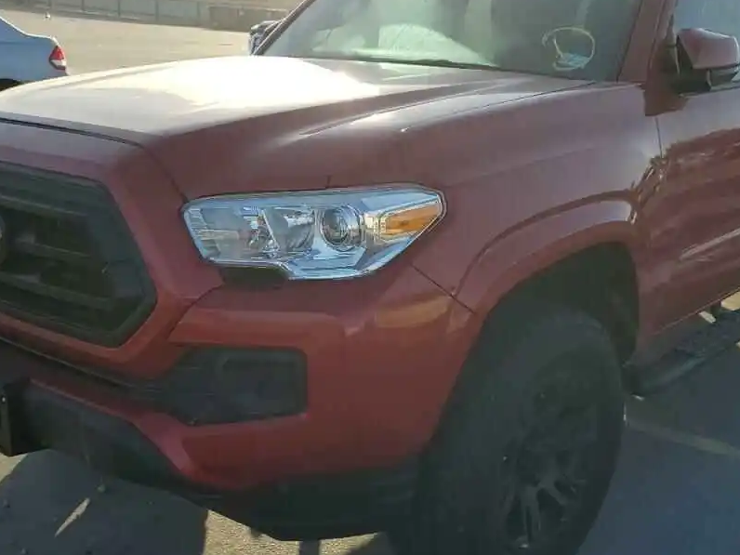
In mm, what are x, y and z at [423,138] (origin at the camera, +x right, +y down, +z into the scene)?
(128, -330, 2424)

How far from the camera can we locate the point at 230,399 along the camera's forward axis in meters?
2.24

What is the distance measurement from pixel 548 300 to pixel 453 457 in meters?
0.59

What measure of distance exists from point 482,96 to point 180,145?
0.92m

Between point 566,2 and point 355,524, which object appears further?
point 566,2

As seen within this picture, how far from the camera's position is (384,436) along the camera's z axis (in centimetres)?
230

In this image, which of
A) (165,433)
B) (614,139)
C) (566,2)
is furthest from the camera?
(566,2)

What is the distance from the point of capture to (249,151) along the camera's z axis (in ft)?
7.63

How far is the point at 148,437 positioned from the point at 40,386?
0.40 meters

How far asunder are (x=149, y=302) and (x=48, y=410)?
0.41 meters

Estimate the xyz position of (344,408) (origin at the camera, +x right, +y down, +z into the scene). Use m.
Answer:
(-0.06, 0.29, 2.23)

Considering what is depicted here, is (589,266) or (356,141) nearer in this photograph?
(356,141)

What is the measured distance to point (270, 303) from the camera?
2.19 m

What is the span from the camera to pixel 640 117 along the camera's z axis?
119 inches

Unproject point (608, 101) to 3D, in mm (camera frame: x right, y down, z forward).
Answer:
(695, -512, 2939)

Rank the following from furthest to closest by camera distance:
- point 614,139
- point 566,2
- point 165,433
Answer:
1. point 566,2
2. point 614,139
3. point 165,433

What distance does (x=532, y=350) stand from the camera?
2.59m

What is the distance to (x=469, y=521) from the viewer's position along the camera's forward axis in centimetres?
254

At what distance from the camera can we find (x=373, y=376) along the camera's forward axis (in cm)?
224

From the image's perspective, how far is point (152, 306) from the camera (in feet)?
7.29

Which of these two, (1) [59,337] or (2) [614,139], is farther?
(2) [614,139]

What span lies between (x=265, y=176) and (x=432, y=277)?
44 centimetres

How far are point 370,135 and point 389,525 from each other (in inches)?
37.6
